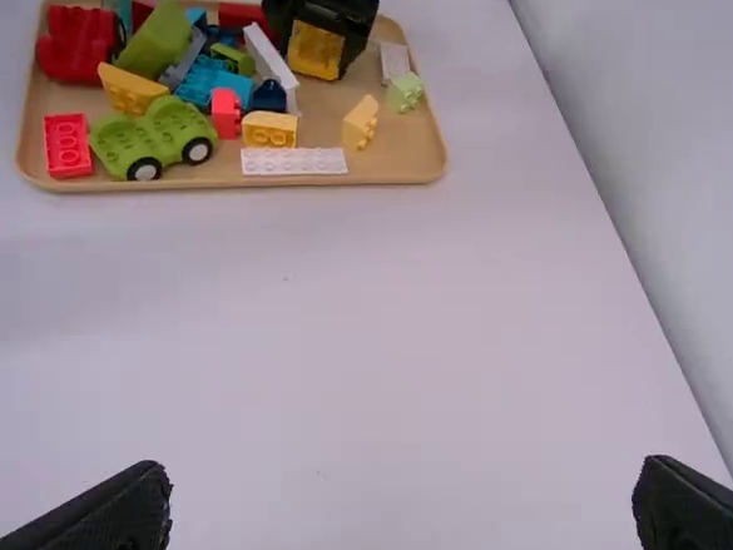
Is the gap between the fingertips and the green car at (158, 137) smaller than 11 inches? (yes/no)
no
distance gripper fingertips→the white plate at (293, 160)? Reply in plain English.
approx 16.2 inches
